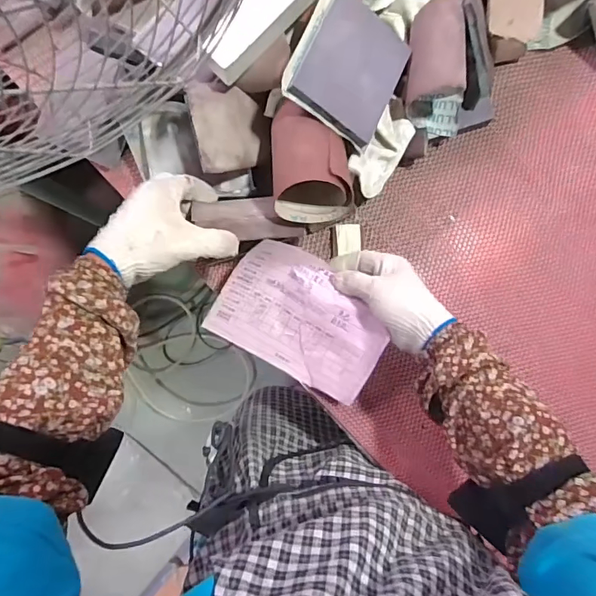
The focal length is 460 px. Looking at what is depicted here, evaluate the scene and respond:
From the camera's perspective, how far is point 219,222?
1.561 ft

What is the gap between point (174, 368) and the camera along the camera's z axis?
4.169ft

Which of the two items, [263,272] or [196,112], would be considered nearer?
[196,112]

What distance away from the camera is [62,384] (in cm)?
36.8

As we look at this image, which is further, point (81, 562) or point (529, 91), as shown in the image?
point (81, 562)

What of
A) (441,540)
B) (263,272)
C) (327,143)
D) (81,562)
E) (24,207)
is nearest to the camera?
(441,540)

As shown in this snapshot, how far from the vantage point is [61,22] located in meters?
0.569

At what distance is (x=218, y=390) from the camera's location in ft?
4.141

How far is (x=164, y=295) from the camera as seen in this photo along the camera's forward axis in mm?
1246

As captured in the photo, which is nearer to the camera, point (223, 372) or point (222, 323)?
point (222, 323)

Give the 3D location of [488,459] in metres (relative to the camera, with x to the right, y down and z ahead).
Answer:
(0.168, 0.143, 0.395)

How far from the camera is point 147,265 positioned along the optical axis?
0.430 m

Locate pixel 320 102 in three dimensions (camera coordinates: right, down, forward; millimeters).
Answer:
(22, -191, 461)

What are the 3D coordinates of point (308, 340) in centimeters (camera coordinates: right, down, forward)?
(1.3, 5.2, 54.6)

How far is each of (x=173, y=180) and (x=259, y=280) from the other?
145 millimetres

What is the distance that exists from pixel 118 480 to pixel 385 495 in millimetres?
1086

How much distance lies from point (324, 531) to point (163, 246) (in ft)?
0.940

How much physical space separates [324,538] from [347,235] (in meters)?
0.349

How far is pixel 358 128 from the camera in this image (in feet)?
1.575

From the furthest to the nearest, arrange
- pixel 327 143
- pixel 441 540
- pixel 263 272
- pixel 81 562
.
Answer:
1. pixel 81 562
2. pixel 263 272
3. pixel 327 143
4. pixel 441 540

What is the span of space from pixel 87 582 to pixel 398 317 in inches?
49.17

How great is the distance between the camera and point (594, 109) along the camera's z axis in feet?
1.891

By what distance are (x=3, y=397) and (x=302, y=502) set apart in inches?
10.62
